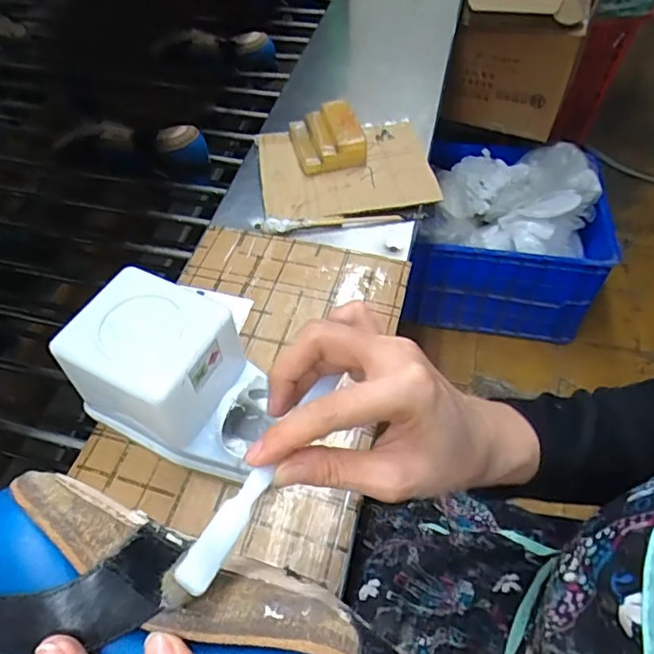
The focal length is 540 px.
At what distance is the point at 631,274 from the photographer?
1.68 metres

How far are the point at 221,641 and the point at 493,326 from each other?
1.40 metres

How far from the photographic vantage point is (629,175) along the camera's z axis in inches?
76.42

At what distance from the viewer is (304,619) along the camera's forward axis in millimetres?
215

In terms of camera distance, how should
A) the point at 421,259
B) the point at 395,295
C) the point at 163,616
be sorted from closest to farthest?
the point at 163,616 < the point at 395,295 < the point at 421,259

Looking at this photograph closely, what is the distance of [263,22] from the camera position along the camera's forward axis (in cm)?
111.1

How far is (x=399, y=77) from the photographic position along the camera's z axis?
0.86 metres

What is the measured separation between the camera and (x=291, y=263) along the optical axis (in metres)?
0.59

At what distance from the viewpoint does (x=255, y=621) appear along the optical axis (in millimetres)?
211

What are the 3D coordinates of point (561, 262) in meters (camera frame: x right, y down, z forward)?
(0.539, -0.151, 1.273)

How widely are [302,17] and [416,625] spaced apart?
1.08 metres

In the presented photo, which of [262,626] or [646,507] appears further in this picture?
[646,507]

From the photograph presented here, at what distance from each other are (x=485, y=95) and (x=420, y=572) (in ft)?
4.22

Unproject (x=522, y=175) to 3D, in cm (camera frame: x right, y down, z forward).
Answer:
(49.2, -38.3, 137.8)

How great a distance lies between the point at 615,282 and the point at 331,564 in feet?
5.09

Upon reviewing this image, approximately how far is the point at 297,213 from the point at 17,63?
2.662 feet

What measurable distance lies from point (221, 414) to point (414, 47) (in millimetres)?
748

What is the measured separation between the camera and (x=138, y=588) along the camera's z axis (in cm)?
20.3

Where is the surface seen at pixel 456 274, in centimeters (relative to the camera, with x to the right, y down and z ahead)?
(32.1, -13.2, 136.3)

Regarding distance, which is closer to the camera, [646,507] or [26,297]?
[646,507]

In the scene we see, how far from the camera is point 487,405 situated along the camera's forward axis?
0.30 metres

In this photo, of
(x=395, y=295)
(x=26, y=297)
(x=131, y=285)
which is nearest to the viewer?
(x=131, y=285)

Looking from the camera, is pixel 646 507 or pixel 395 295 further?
pixel 395 295
